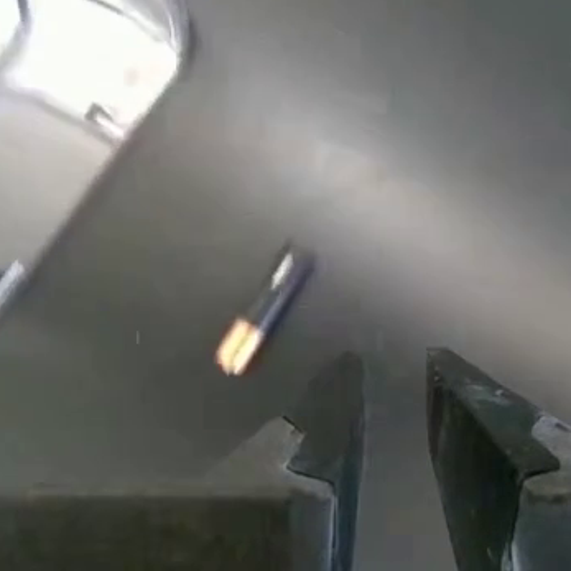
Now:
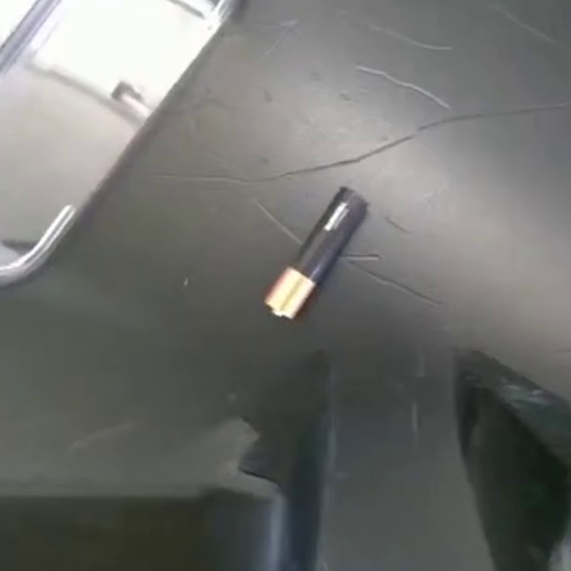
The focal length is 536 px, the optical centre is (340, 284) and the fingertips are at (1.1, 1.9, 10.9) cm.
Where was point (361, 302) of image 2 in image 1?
[314, 348]
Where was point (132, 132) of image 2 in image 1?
[103, 156]
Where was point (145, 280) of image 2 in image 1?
[100, 331]
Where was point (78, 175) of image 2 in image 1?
[48, 204]
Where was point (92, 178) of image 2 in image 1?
[61, 209]
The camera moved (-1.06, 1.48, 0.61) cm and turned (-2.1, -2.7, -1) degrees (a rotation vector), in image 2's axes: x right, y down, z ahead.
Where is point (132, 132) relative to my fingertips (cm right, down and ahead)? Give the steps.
Match in image 1: (103, 156)
Lens distortion: small
Without the rotation = (103, 156) rotated by (2.1, 2.7, 1) degrees = (133, 134)
Parallax in y = 134 - 132 = 2 px, too small to triangulate
Depth by eye ~ 17.2 cm
Right of the camera = (x - centre x) * depth / focal length = (132 - 340) * 17.2 / 536 = -6.7 cm
Down from the camera = (y - centre y) * depth / focal length = (132 - 284) * 17.2 / 536 = -4.9 cm
From the fingertips = (right, down, depth) - fingertips = (-6.7, -4.9, 17.2) - (1.1, 1.9, 10.9) = (-7.8, -6.8, 6.3) cm
Between the fingers? no
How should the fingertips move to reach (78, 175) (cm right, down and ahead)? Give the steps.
Match in image 1: (48, 204)
Lens distortion: small
Without the rotation = (48, 204) rotated by (2.1, 2.7, 1) degrees = (80, 181)
Parallax in y = 181 - 175 = 6 px, too small to triangulate
Depth by eye ~ 17.1 cm
Right of the camera = (x - centre x) * depth / focal length = (78 - 340) * 17.1 / 536 = -8.4 cm
Down from the camera = (y - centre y) * depth / focal length = (175 - 284) * 17.1 / 536 = -3.5 cm
From the fingertips = (right, down, depth) - fingertips = (-8.4, -3.5, 17.1) - (1.1, 1.9, 10.9) = (-9.5, -5.4, 6.2) cm
Between the fingers? no
